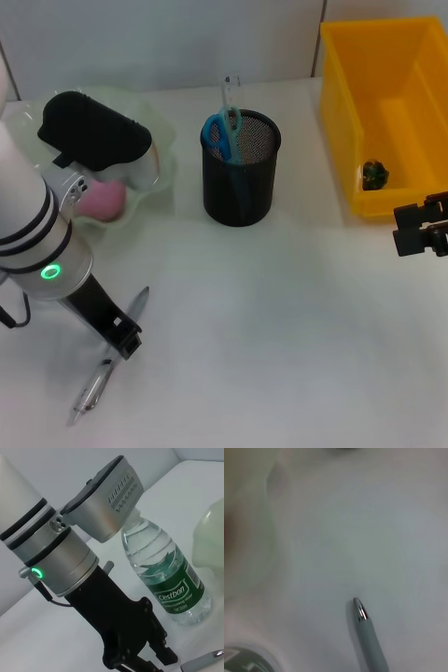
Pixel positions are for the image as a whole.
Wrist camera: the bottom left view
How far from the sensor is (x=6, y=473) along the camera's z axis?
0.380 meters

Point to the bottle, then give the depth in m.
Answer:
[167, 577], 0.466 m

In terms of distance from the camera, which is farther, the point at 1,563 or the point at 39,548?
the point at 1,563

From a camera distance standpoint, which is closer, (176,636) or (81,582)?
(81,582)

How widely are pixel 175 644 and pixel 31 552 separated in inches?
8.70

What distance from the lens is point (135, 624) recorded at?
1.368ft

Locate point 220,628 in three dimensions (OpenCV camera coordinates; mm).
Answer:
(127, 80, 475)

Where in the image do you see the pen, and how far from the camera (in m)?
(202, 662), 0.443 m

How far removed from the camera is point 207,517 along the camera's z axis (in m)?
0.571

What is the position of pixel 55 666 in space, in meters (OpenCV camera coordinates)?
(-0.084, 0.159, 0.623)

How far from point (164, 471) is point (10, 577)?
16.97 inches

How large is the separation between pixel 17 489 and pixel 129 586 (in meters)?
0.329

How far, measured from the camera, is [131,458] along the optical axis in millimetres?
928

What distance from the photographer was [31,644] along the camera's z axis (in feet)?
2.362

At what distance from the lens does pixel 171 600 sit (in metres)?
0.483

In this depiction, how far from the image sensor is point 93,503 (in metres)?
0.368

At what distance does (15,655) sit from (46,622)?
75 mm

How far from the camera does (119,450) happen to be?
91.1 cm

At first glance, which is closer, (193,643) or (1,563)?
(193,643)
